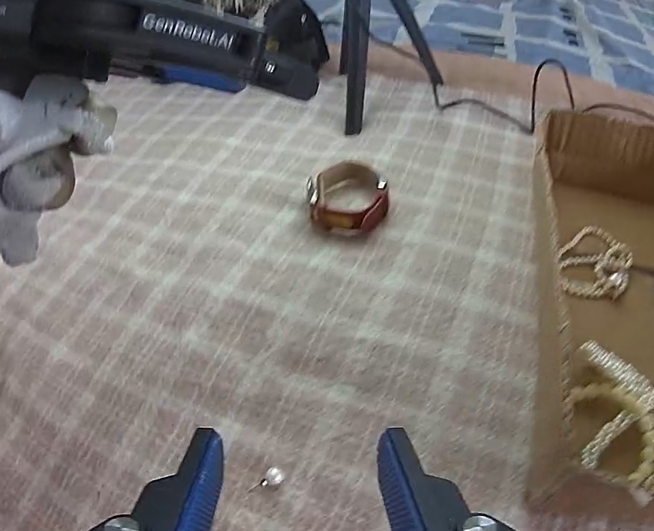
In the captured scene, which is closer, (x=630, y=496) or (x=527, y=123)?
(x=630, y=496)

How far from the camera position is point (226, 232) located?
1.066 feet

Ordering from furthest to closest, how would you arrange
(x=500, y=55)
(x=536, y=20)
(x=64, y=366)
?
1. (x=536, y=20)
2. (x=500, y=55)
3. (x=64, y=366)

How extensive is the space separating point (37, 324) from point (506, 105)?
1.486 feet

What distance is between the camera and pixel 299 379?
238 mm

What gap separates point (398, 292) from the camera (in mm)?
270

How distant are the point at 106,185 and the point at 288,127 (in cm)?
17.9

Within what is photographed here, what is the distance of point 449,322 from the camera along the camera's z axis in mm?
251

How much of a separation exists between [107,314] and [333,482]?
0.189 metres

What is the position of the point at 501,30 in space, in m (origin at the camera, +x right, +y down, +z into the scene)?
(0.276, -0.377, 0.625)

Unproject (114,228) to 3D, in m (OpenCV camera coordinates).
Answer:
(-0.172, -0.034, 0.349)

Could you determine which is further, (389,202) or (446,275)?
(389,202)

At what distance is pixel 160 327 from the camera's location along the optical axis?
0.891ft

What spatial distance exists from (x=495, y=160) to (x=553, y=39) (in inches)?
17.09

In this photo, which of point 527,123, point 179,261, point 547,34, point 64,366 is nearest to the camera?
point 64,366

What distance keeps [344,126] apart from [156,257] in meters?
0.204

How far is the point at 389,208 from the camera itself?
322mm

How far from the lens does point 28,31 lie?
0.388ft

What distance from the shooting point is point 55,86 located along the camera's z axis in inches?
6.06

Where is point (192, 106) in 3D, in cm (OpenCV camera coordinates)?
(-14.6, -18.1, 48.0)

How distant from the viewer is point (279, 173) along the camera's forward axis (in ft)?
1.205

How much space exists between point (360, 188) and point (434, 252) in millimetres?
81

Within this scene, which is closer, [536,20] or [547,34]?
[547,34]
